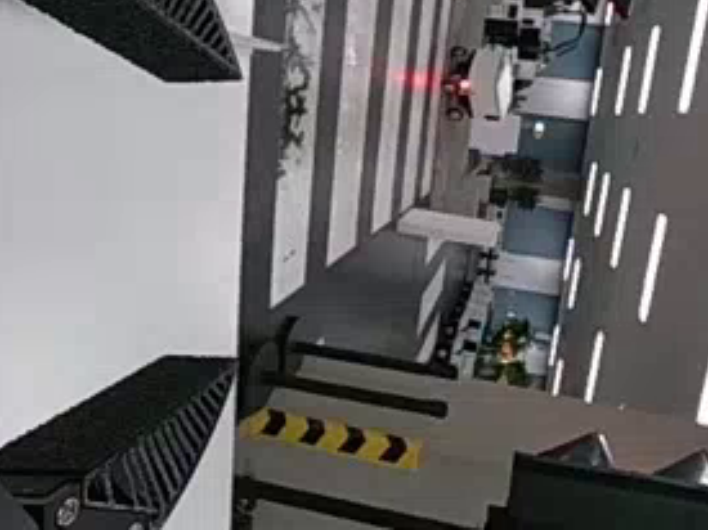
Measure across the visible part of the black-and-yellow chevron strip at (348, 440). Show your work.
True span ~ 79.4 cm
Endpoints: (247, 420), (418, 455)
Apparent span = sqrt((418 - 247)**2 + (455 - 420)**2) = 175 px
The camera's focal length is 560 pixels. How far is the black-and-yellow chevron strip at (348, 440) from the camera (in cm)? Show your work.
Distance = focal length * true span / apparent span = 560 * 79.4 / 175 = 254.1 cm
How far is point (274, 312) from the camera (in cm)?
265.9
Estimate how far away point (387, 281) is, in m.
5.030
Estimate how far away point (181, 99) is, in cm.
53.0
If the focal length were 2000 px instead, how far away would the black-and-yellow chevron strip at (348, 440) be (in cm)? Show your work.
Distance = focal length * true span / apparent span = 2000 * 79.4 / 175 = 907.4 cm
